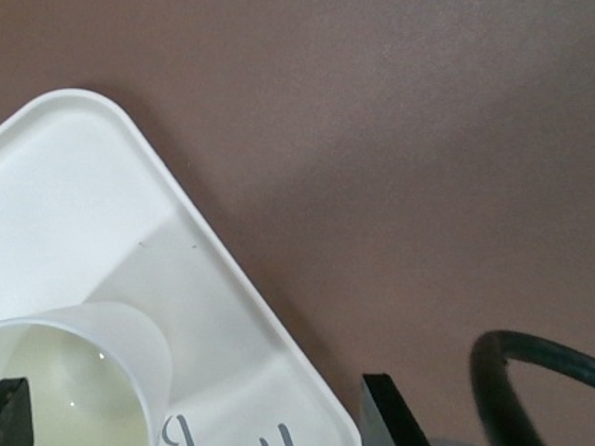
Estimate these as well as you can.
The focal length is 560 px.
<question>Within the frame, could more equal-width items be lined up side by side to the left of the white cup at column 89, row 387 than to its right?</question>
<answer>no</answer>
<question>Going by the picture, should the tray at column 60, row 213 be shifted left or right to make it less off-centre?</question>
<answer>right</answer>
